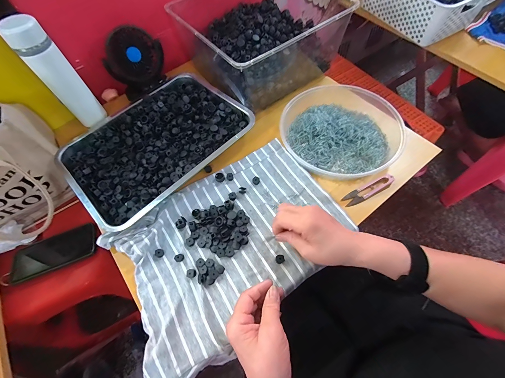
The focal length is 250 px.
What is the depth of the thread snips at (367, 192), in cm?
43.8
